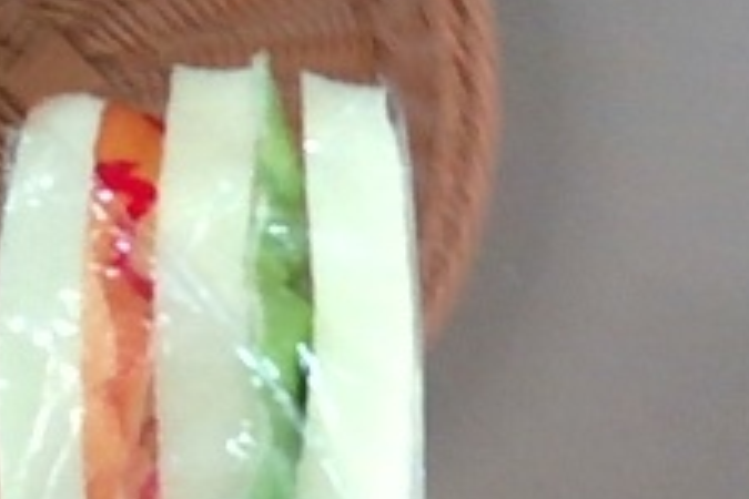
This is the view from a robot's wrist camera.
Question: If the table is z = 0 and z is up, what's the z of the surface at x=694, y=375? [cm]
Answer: 0.0 cm

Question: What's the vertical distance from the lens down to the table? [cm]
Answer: 45.3 cm

